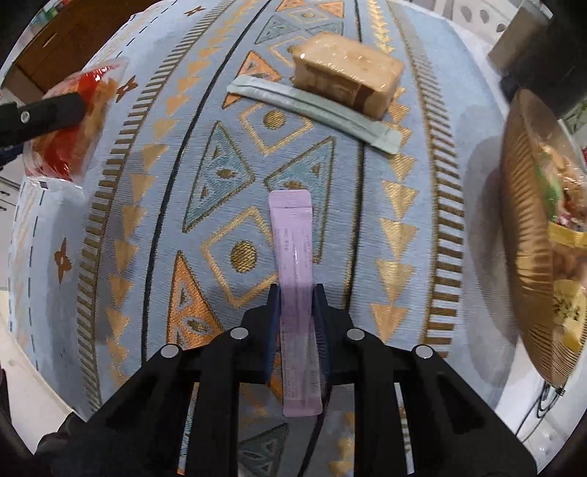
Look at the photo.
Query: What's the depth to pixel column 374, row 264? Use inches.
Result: Its depth is about 4.6 inches.
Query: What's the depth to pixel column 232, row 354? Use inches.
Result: Its depth is about 2.6 inches.
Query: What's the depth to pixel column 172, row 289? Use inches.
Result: Its depth is about 4.4 inches.
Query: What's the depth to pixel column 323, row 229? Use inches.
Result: Its depth is about 4.7 inches.
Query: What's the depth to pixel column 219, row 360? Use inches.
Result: Its depth is about 2.4 inches.
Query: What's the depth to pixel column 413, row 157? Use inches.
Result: Its depth is about 5.0 inches.
